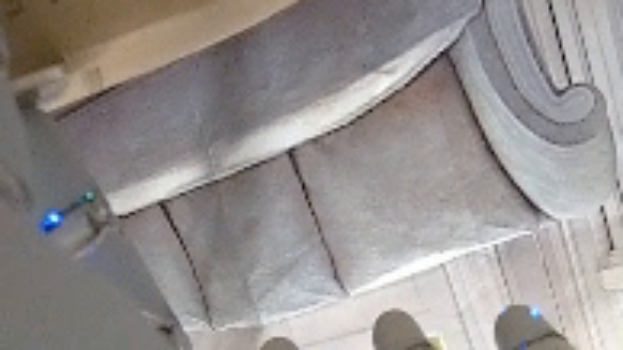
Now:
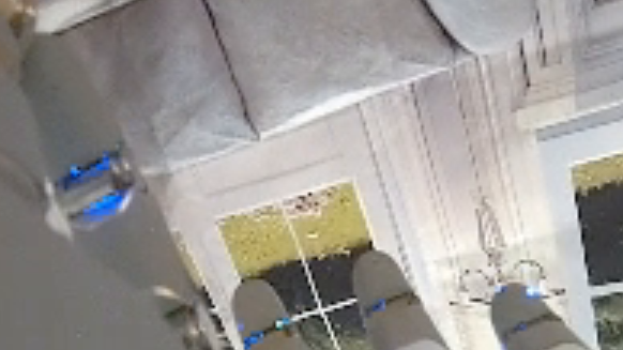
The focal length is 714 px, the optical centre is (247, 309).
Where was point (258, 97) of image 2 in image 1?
[347, 258]
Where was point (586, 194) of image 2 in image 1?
out of view
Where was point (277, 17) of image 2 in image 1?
[366, 188]
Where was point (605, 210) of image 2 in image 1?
out of view
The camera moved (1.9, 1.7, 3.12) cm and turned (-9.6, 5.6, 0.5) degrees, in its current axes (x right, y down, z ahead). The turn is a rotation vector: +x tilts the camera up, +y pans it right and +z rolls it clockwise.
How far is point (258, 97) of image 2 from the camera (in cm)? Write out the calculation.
In image 1: (347, 258)
Lens distortion: small, but non-square pixels can throw off triangulation
Depth: about 66.4 cm
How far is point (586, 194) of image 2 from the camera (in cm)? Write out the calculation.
In image 1: out of view, so can't triangulate
Depth: about 64.3 cm
